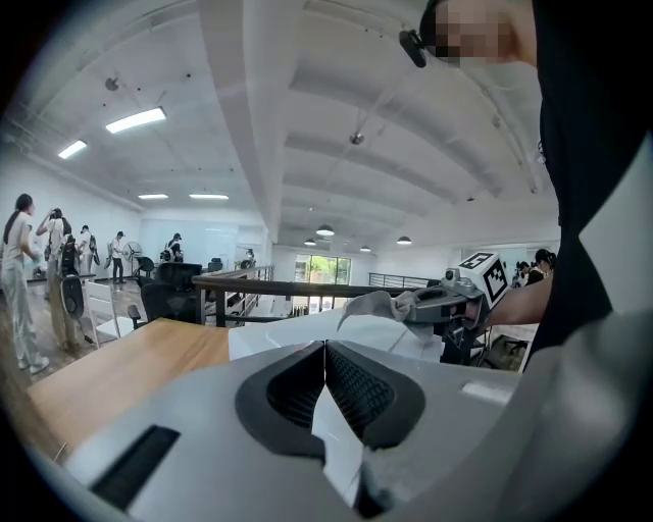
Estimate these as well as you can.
How much more distant than the microwave near [277, 336] is the point at [194, 342]? I need it in feet. Reply in plain English. Answer: Something like 0.9 ft.
Find the depth of the point at [364, 199]. I need it in feet. Reply in plain English. Answer: The depth is 15.2 ft.
Check whether the point at [301, 269] lies at a greater depth than the point at [331, 160]. Reply YES or NO. Answer: YES
